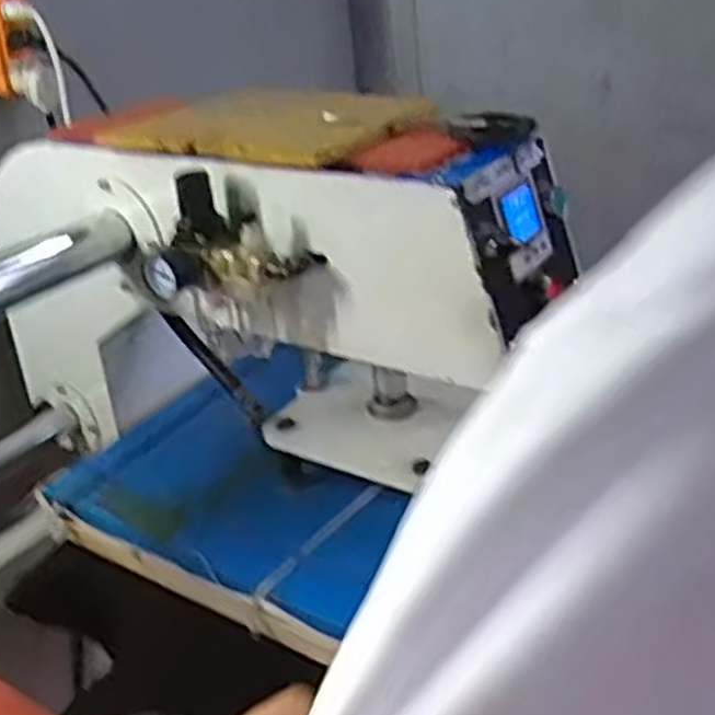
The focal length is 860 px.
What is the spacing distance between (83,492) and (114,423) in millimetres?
131

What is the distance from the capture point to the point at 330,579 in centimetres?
79.2

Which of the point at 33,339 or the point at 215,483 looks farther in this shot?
the point at 33,339

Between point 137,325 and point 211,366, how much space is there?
0.10 metres

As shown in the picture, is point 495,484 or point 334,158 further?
point 334,158

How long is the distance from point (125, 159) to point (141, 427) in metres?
0.32

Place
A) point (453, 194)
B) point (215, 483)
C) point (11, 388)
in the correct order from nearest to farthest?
point (453, 194), point (215, 483), point (11, 388)

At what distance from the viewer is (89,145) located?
0.80m

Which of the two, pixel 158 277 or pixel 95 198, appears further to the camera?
pixel 95 198

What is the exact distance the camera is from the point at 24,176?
2.845ft

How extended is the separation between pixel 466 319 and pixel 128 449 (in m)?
0.46

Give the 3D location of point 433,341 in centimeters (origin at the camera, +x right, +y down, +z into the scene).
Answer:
(6.1, -1.4, 68.7)

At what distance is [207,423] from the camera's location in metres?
0.94

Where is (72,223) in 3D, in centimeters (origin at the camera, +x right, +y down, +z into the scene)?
(-28.4, -13.3, 84.5)

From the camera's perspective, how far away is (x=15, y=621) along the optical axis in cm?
95.7

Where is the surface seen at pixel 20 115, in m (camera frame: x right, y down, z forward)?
(-0.420, -0.301, 1.043)

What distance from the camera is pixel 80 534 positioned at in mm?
877

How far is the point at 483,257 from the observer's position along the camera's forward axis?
0.62m

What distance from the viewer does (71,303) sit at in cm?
90.7

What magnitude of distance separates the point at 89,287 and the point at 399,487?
38.6 centimetres

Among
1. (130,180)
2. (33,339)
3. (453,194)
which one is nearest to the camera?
(453,194)

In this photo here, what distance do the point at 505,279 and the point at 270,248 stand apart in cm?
20.4

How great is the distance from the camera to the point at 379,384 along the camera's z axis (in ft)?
2.73
